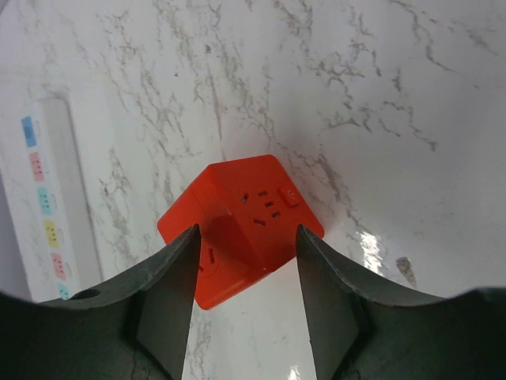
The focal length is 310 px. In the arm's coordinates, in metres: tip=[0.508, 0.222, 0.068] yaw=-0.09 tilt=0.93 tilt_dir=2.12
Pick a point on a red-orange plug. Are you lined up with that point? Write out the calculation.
Red-orange plug: at (248, 209)
Spot straight below the gripper: (247, 233)
Error right in the picture ≈ 0.000 m
Error up in the picture ≈ 0.011 m
Picture right, in the arm's axes = (cos(yaw), sin(yaw)) = (cos(-0.09), sin(-0.09)) = (0.996, -0.090)
Picture up, in the arm's axes = (-sin(yaw), cos(yaw)) = (0.090, 0.996)
Move = error right * picture right + error up * picture up = 0.000 * (0.996, -0.090) + 0.011 * (0.090, 0.996) = (0.001, 0.011) m
Goal = tip + move = (0.508, 0.222) + (0.001, 0.011) = (0.509, 0.233) m
Distance to move = sqrt(0.001^2 + 0.011^2) = 0.011 m
Lined up (within 0.02 m)? 0.011 < 0.02, so yes
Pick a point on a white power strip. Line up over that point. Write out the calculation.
White power strip: at (64, 221)
Spot straight below the gripper: (247, 233)
Error right in the picture ≈ -0.295 m
Error up in the picture ≈ -0.048 m (as if seen from straight overhead; perspective puts the point's pixel above the landing spot)
Picture right, in the arm's axes = (cos(yaw), sin(yaw)) = (cos(-0.09), sin(-0.09)) = (0.996, -0.090)
Picture up, in the arm's axes = (-sin(yaw), cos(yaw)) = (0.090, 0.996)
Move = error right * picture right + error up * picture up = -0.295 * (0.996, -0.090) + (-0.048) * (0.090, 0.996) = (-0.298, -0.021) m
Goal = tip + move = (0.508, 0.222) + (-0.298, -0.021) = (0.210, 0.201) m
Distance to move = sqrt((-0.298)^2 + (-0.021)^2) = 0.299 m
Lined up before the move (within 0.02 m)? 0.299 >= 0.02, so no
